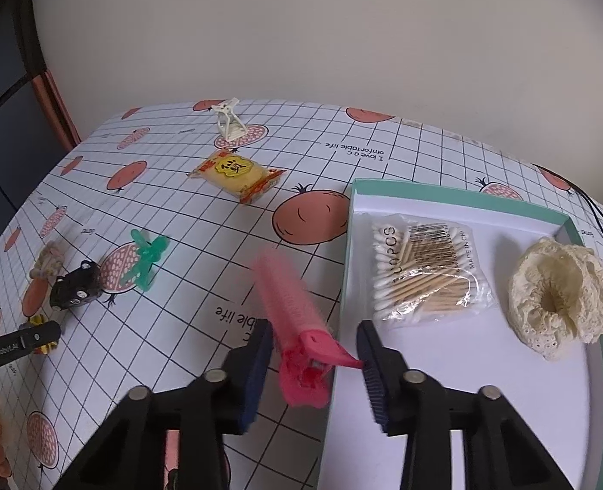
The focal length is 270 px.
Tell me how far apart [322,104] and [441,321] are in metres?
0.338

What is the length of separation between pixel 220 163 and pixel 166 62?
1.588ft

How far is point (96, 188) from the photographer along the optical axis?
0.313m

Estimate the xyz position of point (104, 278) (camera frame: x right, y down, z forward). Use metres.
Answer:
(-0.194, 0.030, 0.206)

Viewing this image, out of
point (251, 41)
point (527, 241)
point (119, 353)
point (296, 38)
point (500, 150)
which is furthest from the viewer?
point (251, 41)

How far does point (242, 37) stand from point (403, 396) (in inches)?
21.25

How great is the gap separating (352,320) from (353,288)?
0.78 inches

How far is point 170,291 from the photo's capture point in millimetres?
191

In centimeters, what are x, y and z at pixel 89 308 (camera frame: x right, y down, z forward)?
(-20.3, 5.7, 18.7)

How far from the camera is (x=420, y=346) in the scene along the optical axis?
0.476ft

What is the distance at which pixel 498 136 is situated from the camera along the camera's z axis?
1.006 feet

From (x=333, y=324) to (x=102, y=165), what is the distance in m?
0.465

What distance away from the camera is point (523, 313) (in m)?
0.133

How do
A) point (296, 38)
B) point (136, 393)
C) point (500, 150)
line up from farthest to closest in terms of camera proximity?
point (296, 38) → point (500, 150) → point (136, 393)

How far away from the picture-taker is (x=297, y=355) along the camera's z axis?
107 mm

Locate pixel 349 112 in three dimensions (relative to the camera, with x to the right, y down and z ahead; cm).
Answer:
(6.5, -18.8, 33.7)

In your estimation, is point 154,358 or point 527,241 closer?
point 154,358

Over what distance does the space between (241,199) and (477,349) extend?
0.708 ft

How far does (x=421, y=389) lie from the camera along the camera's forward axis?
0.067 metres

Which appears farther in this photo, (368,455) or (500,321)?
(500,321)

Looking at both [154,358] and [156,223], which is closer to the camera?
[154,358]

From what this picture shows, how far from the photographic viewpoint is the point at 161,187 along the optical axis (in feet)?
0.917

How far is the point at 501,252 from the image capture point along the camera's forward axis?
0.177 meters
